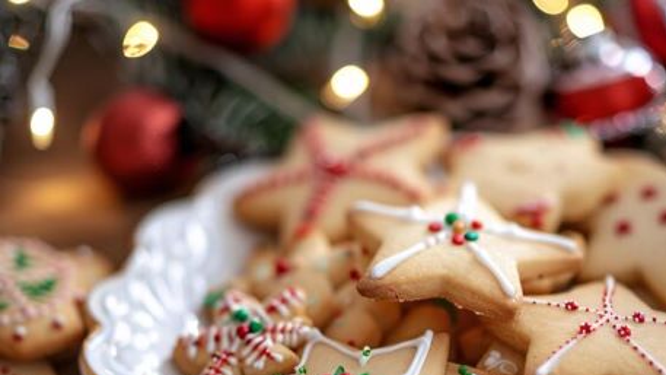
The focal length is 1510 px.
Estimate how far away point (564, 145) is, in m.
0.706
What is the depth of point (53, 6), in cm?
72.6
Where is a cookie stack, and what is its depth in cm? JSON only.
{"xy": [462, 317], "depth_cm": 64.1}
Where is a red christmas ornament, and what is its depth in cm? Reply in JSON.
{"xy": [139, 140], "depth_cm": 76.0}
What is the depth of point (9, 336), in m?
0.635
